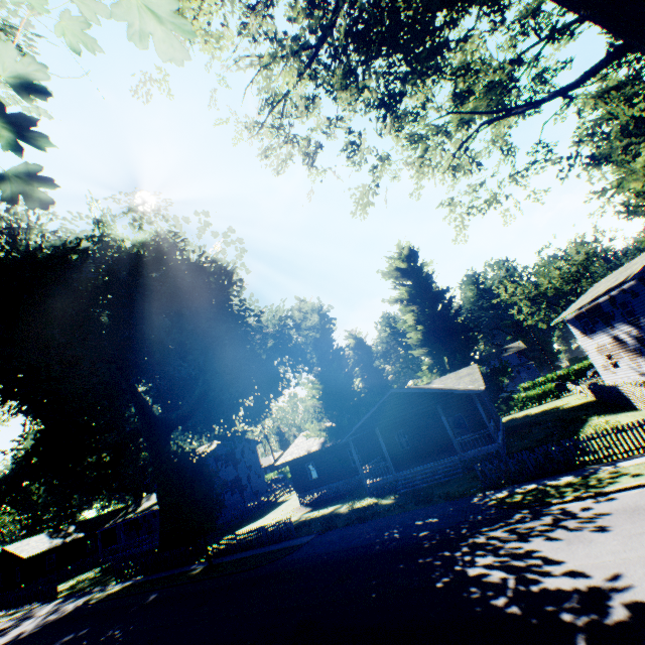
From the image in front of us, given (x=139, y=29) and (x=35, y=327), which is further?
(x=35, y=327)

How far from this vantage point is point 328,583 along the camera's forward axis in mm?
12445

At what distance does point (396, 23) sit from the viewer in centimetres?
618

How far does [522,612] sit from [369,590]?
515 centimetres

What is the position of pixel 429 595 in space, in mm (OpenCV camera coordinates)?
(3066, 7786, 9211)

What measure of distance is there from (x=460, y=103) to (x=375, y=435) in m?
27.1

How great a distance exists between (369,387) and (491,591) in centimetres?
3357

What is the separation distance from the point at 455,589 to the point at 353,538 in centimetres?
833

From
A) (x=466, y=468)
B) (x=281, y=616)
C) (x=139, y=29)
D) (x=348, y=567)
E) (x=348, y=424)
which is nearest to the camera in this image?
(x=139, y=29)

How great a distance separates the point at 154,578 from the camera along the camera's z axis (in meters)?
23.7

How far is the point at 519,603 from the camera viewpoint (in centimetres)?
758

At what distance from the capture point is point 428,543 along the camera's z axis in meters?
12.5

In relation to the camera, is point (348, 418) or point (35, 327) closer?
point (35, 327)

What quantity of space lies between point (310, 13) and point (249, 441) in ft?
165

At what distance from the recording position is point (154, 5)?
245 cm

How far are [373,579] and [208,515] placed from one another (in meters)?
12.5

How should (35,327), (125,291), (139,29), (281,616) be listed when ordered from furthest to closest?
(125,291), (35,327), (281,616), (139,29)

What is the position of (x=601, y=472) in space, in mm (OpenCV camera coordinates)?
(11246, 6040, 13016)

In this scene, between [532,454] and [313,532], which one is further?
[313,532]

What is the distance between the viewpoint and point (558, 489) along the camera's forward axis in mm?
12875

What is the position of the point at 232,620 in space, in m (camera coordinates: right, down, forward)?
(-3.45, 11.38, 12.33)

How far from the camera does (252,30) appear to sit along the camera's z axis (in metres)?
7.41

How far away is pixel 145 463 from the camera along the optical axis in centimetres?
3562
